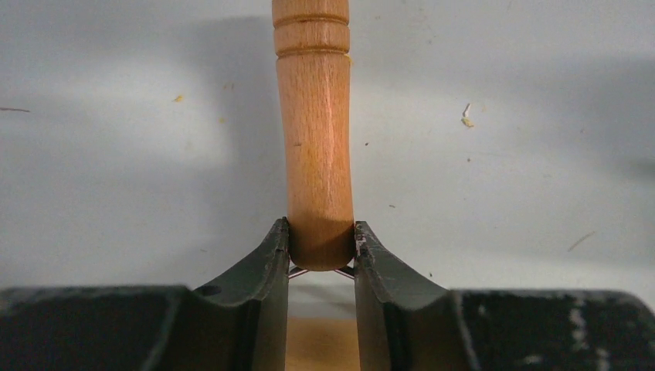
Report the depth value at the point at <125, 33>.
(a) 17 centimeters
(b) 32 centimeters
a
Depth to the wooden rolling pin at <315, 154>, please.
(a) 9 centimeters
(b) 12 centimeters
b
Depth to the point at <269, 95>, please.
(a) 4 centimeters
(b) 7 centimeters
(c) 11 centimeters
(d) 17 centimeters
d
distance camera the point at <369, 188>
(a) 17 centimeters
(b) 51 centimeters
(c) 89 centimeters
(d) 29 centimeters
a
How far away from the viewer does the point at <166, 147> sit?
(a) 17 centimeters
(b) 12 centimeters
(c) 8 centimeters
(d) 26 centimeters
a
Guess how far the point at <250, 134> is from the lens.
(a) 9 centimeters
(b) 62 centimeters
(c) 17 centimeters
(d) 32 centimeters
c
